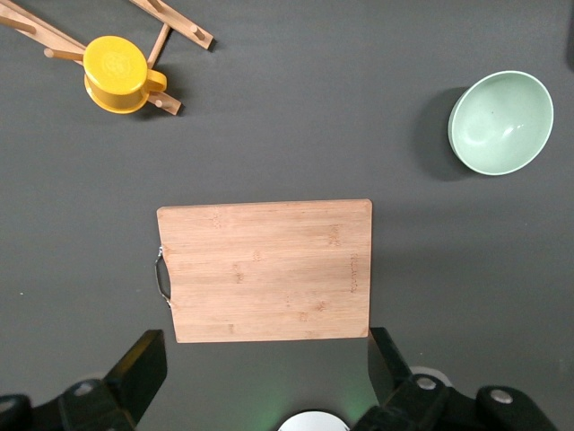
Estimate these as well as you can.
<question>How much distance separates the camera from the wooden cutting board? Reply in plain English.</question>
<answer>I'd estimate 56.1 centimeters.</answer>
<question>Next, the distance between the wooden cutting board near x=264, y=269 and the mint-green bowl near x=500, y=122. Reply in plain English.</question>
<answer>Close to 41.7 centimeters.</answer>
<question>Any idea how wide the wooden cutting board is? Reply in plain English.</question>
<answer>Approximately 32.7 centimeters.</answer>
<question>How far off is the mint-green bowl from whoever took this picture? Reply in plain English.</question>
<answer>Roughly 50.1 centimeters from the viewpoint.</answer>
